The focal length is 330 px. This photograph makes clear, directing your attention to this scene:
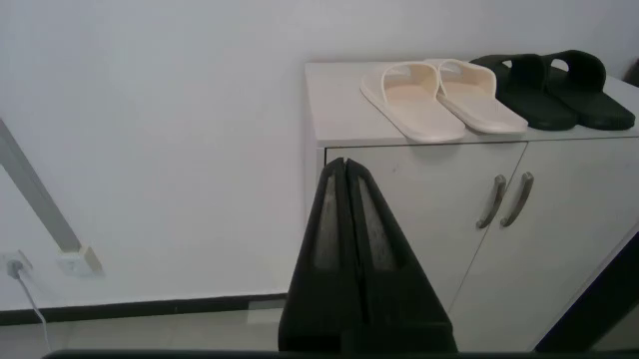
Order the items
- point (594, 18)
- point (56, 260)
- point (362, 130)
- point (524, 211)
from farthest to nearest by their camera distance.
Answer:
1. point (56, 260)
2. point (594, 18)
3. point (524, 211)
4. point (362, 130)

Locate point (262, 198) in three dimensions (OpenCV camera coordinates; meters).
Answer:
(-0.125, 0.036, 0.737)

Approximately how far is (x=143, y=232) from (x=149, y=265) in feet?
0.38

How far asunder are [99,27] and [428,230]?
59.8 centimetres

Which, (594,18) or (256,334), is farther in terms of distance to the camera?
(256,334)

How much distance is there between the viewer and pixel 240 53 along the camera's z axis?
56.0 centimetres

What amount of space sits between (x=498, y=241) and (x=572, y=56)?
282mm

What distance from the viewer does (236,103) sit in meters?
0.61

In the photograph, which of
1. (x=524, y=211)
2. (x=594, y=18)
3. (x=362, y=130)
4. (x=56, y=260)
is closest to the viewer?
(x=362, y=130)

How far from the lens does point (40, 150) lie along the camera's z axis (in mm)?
620

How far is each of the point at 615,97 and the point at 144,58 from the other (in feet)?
2.46

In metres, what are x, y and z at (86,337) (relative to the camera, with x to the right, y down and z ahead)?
(-0.636, 0.427, 0.889)

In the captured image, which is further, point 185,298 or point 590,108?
point 185,298

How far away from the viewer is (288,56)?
1.876ft

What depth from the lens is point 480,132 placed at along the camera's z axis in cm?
37.0

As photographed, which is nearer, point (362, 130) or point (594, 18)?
point (362, 130)

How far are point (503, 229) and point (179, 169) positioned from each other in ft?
1.97

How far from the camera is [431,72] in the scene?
0.41 m

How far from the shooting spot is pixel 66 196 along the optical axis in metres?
0.69

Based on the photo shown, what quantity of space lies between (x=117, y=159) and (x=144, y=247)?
0.25 metres

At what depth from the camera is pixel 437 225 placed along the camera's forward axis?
454 millimetres

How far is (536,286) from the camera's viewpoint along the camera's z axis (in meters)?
0.57

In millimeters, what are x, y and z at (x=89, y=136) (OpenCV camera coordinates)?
(-432, -89, 613)
